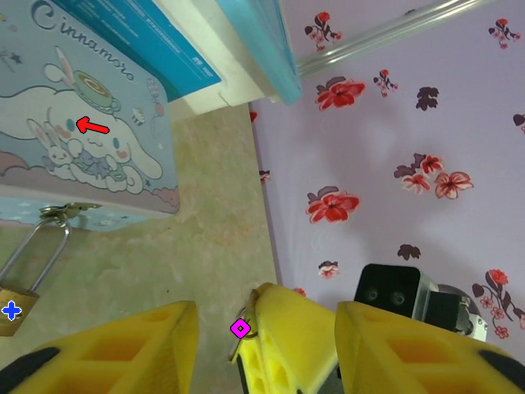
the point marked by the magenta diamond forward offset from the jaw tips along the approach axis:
0.8 inches
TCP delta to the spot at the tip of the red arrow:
4.6 inches left, 0.6 inches up, 4.9 inches forward
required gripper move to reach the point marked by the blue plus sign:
5.9 inches left, 3.0 inches down, 2.3 inches forward
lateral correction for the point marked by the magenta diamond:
Left
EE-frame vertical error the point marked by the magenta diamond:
1.5 inches down
